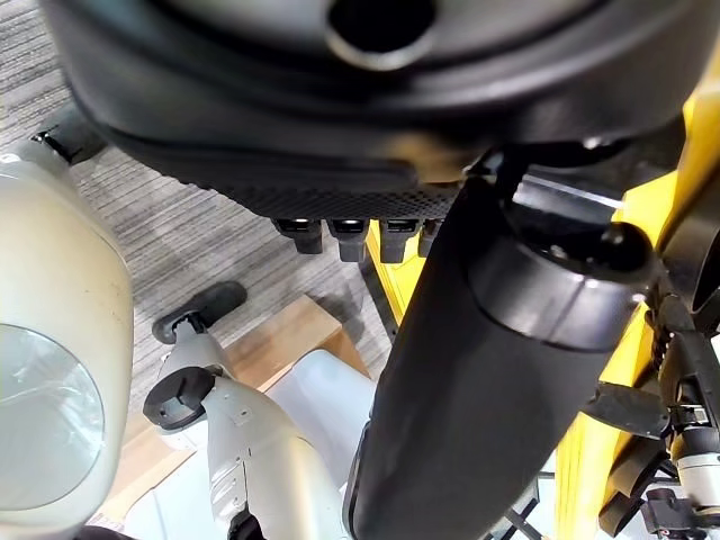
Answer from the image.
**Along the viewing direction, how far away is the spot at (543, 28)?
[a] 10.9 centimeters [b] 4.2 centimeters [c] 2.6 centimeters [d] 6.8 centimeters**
[b] 4.2 centimeters

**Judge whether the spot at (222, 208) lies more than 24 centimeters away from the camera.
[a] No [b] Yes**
[b] Yes

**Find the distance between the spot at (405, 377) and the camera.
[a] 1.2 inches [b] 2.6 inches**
[b] 2.6 inches

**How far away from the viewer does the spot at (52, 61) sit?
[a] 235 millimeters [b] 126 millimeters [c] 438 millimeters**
[c] 438 millimeters

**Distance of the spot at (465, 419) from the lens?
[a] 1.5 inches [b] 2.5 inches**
[b] 2.5 inches

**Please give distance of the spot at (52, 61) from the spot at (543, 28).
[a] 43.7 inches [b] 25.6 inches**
[b] 25.6 inches

